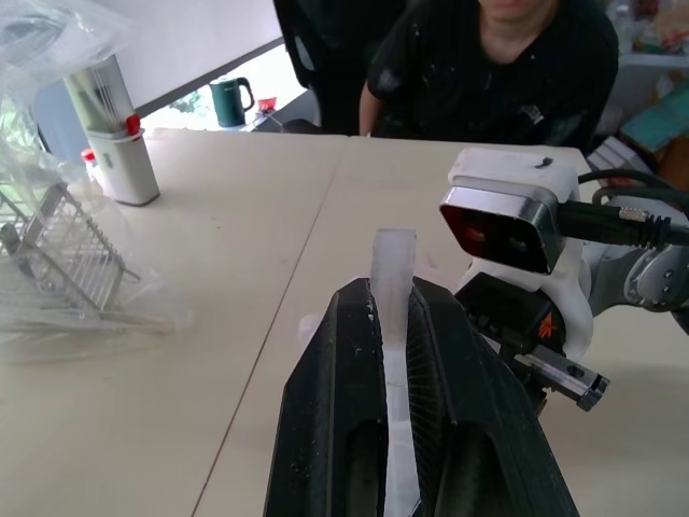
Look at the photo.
Q1. If I'm looking through this camera, how far away is point <577, 285>, in mm? Leave out the unit.
A1. 192

Q2. Quick check: how far is point <50, 37> from point <577, 285>, in mm? Leave out the unit.
A2. 356

Q3. What is the depth value of point <396, 46>, in mm? Leave out the unit.
A3. 908

Q4. Find the depth of point <565, 204>. (in mm) Leave out the unit.
A4. 154

Q5. What is the true 3D distance from point <33, 28> to point <565, 204>, in mm? Leave out the unit.
A5. 338

